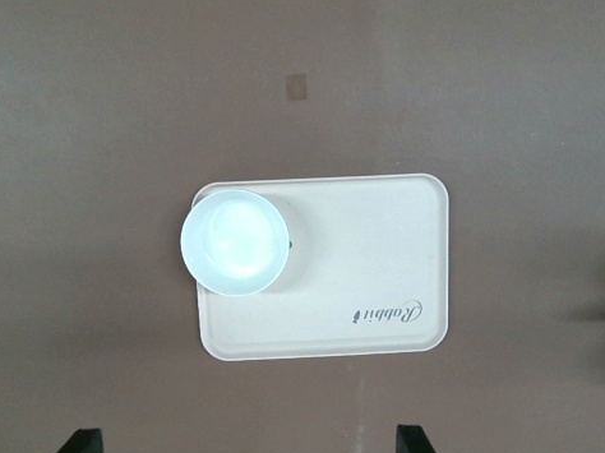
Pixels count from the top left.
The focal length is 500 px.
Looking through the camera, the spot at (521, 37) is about 58.9 centimetres away.
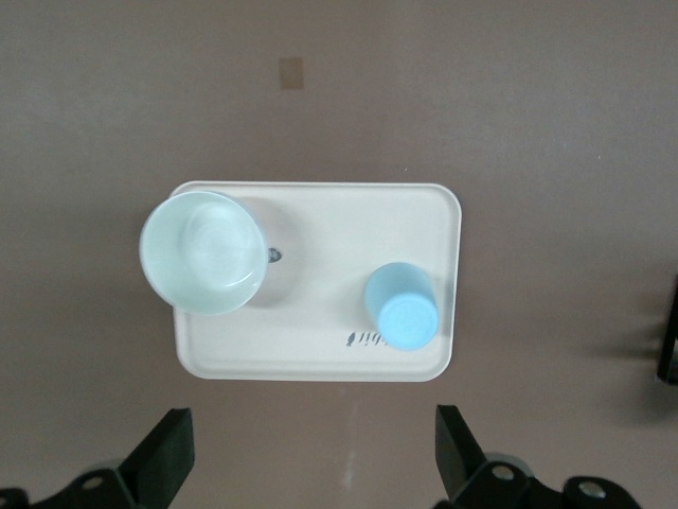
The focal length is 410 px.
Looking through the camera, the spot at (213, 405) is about 47.7 centimetres away.
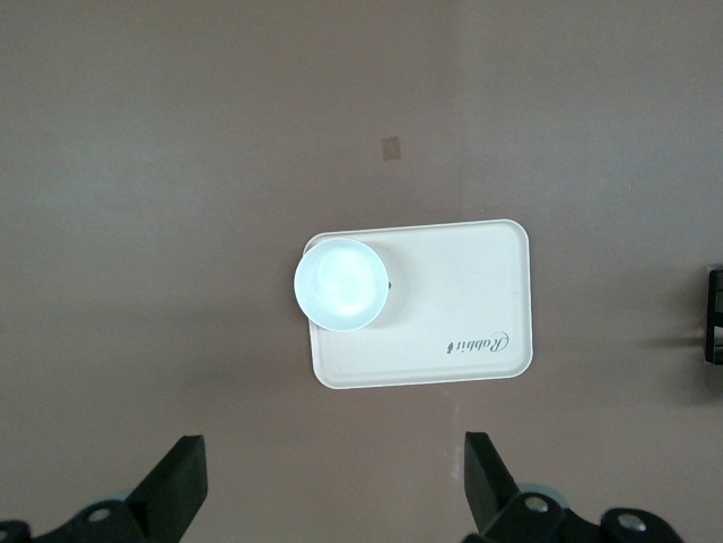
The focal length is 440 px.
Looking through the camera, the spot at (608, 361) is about 60.9 centimetres away.
